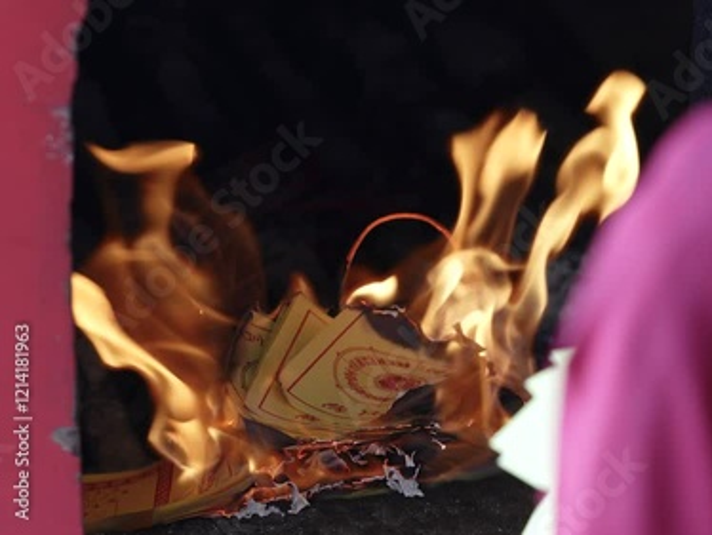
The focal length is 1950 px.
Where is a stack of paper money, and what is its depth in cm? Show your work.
Position in the image: (328, 368)
Endpoints: (231, 374), (444, 362)
Apparent size = √((444 - 231)² + (374 - 362)²) = 213 px
Real size ≈ 20.0 cm
Depth = focal length · real size / apparent size = 1950 · 20.0 / 213 = 183.1 cm
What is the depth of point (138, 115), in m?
1.724
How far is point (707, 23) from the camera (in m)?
1.805
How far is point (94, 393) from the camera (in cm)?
178.9
